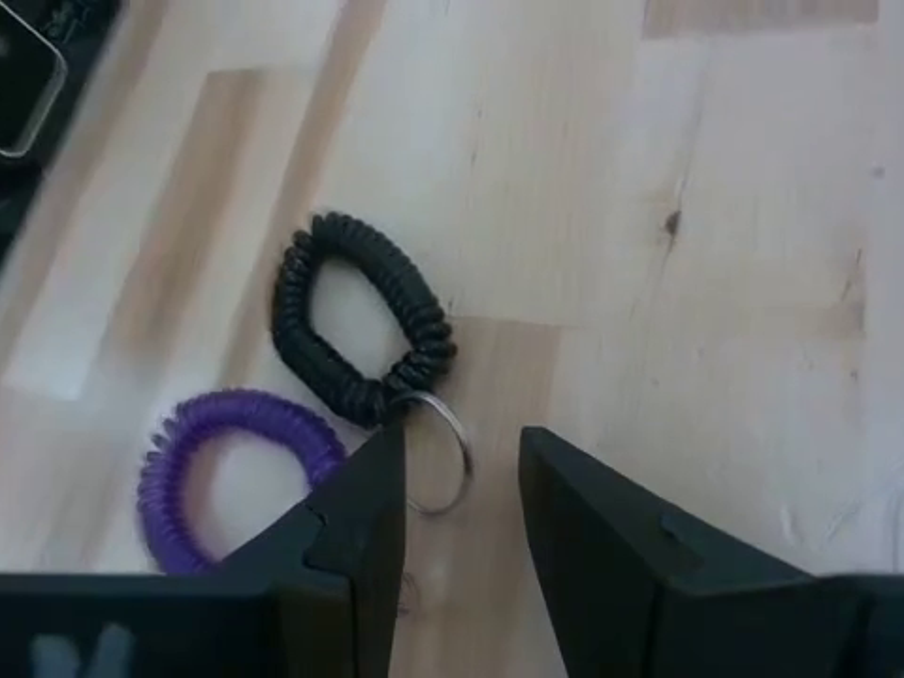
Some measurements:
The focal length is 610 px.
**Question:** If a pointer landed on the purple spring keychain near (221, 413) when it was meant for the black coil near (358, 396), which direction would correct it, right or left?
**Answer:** Right

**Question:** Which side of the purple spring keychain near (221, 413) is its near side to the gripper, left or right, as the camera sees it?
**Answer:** Right

